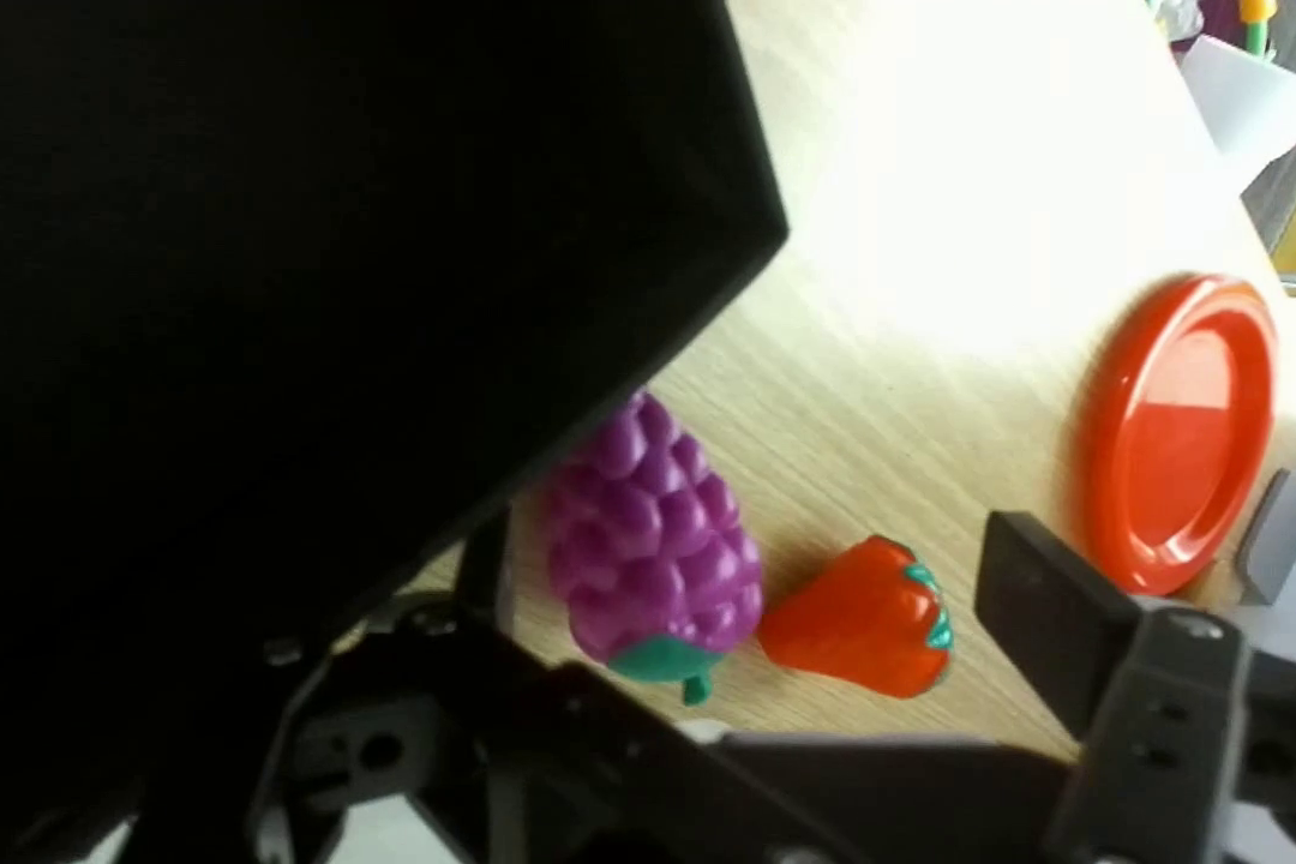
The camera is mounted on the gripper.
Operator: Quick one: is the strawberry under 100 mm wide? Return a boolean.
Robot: true
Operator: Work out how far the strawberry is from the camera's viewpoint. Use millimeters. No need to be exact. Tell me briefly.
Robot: Roughly 236 mm.
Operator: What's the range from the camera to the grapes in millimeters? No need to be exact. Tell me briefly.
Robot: Maybe 182 mm.
